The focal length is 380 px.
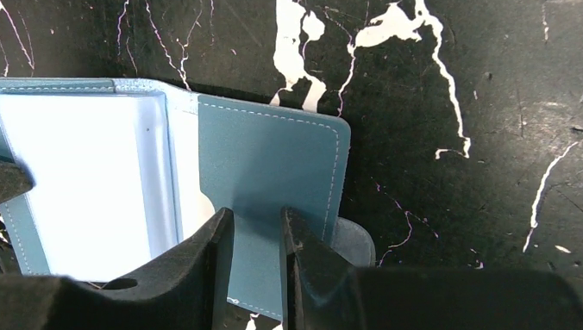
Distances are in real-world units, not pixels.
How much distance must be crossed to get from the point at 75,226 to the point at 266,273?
0.298 ft

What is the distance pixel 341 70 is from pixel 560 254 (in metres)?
0.09

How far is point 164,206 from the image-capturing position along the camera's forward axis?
0.546ft

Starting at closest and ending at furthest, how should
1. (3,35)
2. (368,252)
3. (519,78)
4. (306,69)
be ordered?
(519,78) < (306,69) < (368,252) < (3,35)

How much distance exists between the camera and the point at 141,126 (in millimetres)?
145

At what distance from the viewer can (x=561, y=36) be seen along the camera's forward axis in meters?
0.10

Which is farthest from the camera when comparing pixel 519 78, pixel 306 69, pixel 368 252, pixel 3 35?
pixel 3 35

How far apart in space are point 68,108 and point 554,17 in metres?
0.16

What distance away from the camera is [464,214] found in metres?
0.13

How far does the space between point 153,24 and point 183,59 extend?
0.058 feet

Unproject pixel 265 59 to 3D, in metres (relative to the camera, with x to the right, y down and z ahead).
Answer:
(-0.009, -0.037, 0.132)

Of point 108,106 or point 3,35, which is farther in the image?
point 3,35

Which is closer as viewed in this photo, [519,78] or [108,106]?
[519,78]

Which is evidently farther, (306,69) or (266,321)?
(266,321)

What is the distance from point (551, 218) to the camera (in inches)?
4.74

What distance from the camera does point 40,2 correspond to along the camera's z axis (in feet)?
0.52

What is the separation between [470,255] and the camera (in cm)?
13.5

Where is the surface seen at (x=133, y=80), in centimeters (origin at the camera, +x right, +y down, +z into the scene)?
(-6.3, -3.4, 14.7)

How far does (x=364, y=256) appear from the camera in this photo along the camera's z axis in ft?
0.49

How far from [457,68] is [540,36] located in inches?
0.82

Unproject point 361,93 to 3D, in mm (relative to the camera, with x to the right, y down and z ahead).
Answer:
(23, -24, 125)

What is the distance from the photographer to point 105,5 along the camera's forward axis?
14.6 centimetres
